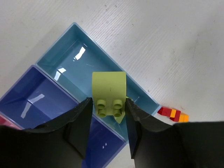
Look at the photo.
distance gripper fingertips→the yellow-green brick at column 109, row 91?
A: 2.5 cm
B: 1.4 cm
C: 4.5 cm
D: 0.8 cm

A

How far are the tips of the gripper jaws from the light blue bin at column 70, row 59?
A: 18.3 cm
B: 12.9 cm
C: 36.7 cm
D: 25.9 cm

B

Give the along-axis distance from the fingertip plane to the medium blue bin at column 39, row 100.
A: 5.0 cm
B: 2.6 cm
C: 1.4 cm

A

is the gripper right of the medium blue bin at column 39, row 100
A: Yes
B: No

A

